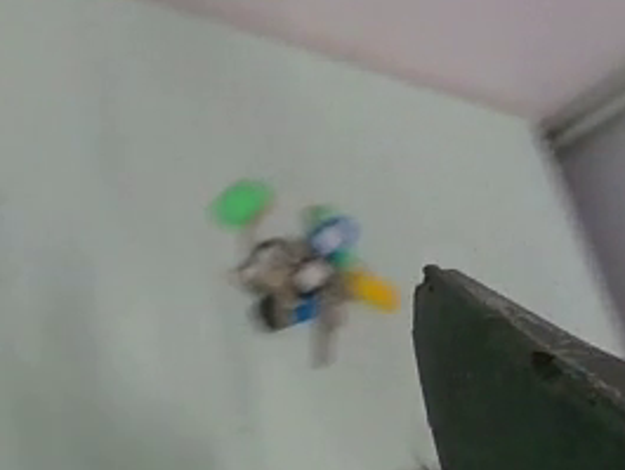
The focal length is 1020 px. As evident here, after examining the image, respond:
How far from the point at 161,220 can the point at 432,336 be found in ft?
1.658

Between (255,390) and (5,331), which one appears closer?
(5,331)

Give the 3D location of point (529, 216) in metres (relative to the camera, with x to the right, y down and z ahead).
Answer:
(0.183, -0.018, 0.939)

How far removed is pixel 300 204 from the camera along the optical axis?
0.741 metres

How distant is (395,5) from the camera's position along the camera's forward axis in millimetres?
822

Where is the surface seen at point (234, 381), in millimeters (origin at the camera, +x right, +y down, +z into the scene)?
(-49, 87, 619)

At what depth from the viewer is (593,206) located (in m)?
1.035

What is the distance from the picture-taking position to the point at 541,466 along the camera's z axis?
0.370 feet

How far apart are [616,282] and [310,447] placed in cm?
47.1

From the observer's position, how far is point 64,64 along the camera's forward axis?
649 mm

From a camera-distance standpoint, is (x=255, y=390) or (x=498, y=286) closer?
(x=255, y=390)

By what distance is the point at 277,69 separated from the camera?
80.0 cm

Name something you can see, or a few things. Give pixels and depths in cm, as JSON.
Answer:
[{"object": "green key", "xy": [244, 204], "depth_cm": 69.7}]

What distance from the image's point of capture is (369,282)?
0.744 metres

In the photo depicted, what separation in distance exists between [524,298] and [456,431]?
74.5cm

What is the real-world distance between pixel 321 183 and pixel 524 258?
0.722 ft

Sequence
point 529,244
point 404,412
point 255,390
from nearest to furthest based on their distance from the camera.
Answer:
1. point 255,390
2. point 404,412
3. point 529,244

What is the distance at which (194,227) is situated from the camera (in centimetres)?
65.9
